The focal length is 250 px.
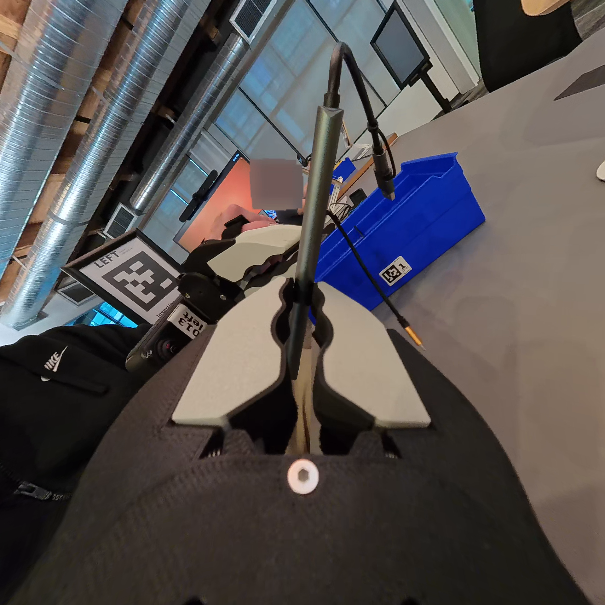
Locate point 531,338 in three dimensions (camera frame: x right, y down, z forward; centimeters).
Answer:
(18.2, 2.9, 20.2)

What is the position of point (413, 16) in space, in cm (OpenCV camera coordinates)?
(163.6, -420.5, 372.8)

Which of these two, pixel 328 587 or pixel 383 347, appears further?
pixel 383 347

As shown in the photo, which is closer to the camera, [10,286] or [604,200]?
[604,200]

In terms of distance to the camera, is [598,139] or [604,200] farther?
[598,139]

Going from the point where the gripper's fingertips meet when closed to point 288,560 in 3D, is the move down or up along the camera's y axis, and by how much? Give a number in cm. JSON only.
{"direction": "down", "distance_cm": 5.0}

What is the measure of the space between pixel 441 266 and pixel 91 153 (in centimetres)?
385.3

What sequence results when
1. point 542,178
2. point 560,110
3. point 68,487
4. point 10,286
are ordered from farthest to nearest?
point 10,286, point 560,110, point 542,178, point 68,487

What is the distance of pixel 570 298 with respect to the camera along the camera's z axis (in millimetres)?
200

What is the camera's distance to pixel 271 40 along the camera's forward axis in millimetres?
3996

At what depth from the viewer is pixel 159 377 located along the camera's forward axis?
0.073 meters

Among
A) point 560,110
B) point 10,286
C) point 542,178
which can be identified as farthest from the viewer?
point 10,286

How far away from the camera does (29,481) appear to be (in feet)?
0.864

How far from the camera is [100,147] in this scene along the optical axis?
9.142 feet

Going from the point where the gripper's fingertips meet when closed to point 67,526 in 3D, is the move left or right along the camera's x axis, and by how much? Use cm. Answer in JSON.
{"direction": "left", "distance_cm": 4.3}

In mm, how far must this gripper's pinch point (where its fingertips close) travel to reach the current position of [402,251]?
270

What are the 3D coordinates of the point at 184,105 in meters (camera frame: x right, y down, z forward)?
(-1.844, -3.071, 3.955)

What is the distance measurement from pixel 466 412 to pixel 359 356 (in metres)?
0.031

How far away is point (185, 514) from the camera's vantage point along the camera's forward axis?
0.145 feet

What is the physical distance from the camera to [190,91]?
152.61 inches

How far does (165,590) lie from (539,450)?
0.209 m

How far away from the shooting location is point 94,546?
0.133 ft

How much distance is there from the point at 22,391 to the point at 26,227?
466.0 centimetres

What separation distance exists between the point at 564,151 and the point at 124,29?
13.839ft

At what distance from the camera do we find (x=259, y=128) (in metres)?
4.472

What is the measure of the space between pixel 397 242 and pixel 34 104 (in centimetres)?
317.8

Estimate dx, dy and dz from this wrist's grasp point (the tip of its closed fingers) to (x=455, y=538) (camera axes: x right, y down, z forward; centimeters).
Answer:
(2.5, 4.9, -10.1)
